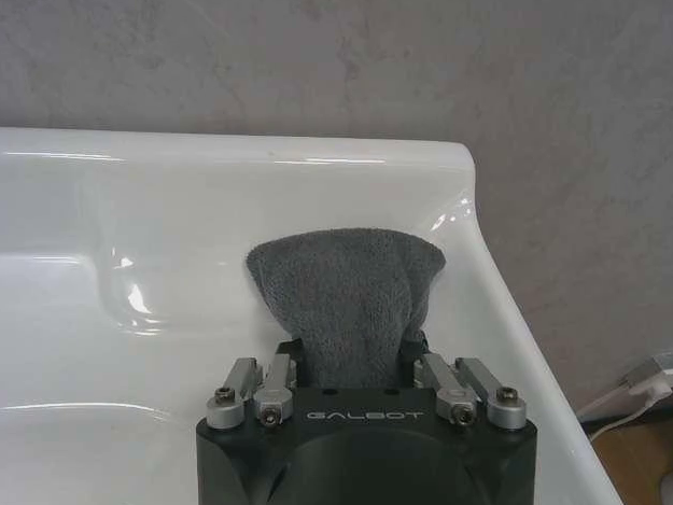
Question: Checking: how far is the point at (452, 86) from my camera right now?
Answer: approximately 24.7 cm

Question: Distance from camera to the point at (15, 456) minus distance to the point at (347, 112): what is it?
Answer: approximately -5.8 cm

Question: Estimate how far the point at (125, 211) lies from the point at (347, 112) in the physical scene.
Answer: approximately 13.6 cm

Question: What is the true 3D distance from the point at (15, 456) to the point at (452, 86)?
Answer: approximately 29.4 cm

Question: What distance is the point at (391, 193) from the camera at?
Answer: approximately 24.9 cm

